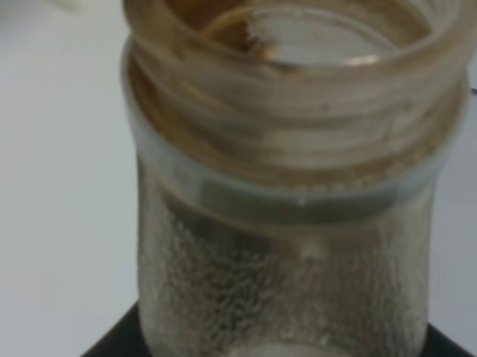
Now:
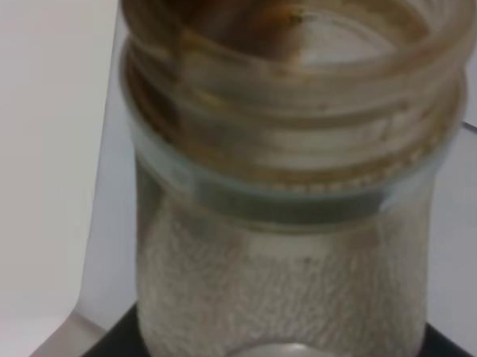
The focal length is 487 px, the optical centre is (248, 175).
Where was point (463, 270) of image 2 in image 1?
out of view
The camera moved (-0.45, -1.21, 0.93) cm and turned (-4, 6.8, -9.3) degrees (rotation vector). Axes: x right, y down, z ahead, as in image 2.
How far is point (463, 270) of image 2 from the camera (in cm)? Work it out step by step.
Same point in image 1: out of view, so can't triangulate
Depth ≈ 28.8 cm
